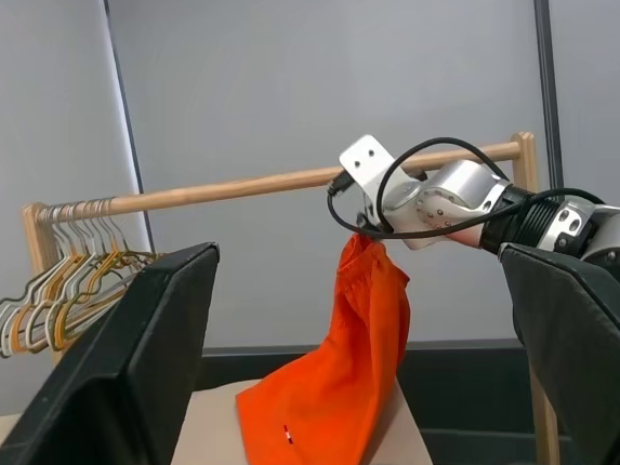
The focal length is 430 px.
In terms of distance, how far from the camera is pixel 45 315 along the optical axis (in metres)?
0.563

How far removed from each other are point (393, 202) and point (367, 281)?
0.411 feet

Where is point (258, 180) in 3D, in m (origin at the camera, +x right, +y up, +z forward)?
(-0.073, 0.073, 0.599)

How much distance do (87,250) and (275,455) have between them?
42.2 centimetres

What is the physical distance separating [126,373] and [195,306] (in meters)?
0.025

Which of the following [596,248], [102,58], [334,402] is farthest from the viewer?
[102,58]

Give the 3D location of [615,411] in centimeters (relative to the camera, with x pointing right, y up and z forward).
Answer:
(4.8, -2.8, 6.6)

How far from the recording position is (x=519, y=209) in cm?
32.2

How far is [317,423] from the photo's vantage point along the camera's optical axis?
0.478 metres

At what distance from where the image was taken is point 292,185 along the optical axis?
1.878 ft

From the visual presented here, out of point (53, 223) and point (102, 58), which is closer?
point (53, 223)

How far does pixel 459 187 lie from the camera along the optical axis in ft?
1.122

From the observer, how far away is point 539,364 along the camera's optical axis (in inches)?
3.53

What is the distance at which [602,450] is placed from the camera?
69 mm

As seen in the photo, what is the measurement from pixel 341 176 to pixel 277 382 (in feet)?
0.986

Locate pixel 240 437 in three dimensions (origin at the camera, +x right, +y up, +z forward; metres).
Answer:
(-0.084, -0.248, 0.512)

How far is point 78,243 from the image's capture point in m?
0.655

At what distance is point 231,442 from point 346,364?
0.166 meters

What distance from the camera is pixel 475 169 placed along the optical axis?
0.349 m

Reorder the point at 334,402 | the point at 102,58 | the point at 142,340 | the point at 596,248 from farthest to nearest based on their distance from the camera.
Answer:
the point at 102,58, the point at 334,402, the point at 596,248, the point at 142,340

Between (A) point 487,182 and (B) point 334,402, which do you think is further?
(B) point 334,402

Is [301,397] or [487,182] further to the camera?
[301,397]

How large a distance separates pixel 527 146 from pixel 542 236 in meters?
0.253
